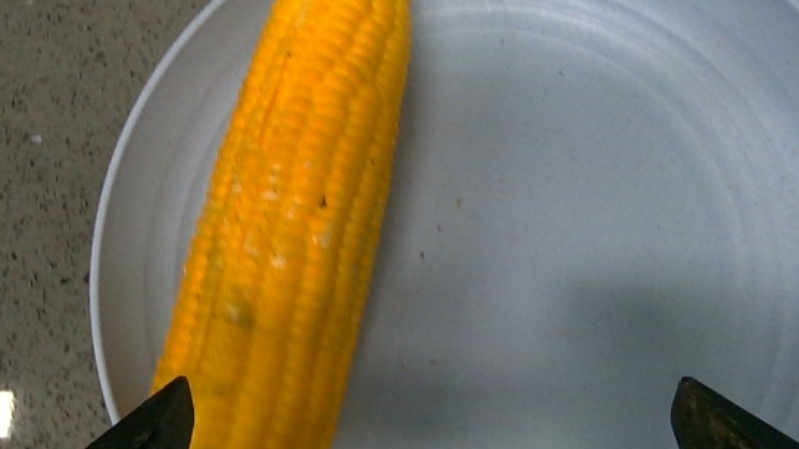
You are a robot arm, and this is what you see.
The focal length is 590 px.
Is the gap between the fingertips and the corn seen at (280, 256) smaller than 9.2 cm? Yes
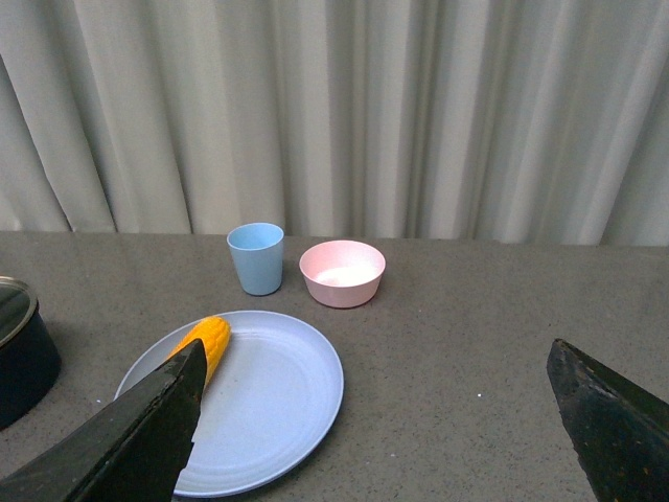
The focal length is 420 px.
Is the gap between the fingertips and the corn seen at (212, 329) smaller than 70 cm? Yes
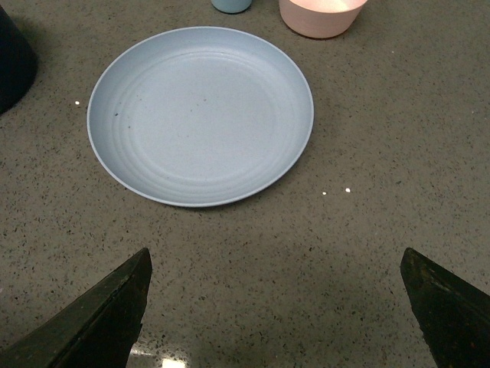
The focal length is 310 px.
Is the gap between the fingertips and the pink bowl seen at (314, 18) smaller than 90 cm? Yes
